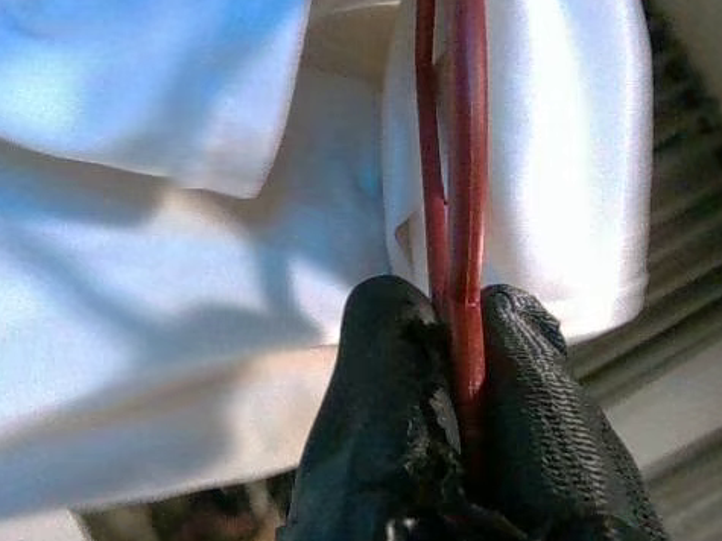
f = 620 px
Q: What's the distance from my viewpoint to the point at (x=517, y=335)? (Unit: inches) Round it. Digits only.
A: 3
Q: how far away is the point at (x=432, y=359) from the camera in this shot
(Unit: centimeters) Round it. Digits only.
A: 7
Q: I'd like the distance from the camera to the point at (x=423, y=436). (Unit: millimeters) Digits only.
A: 65
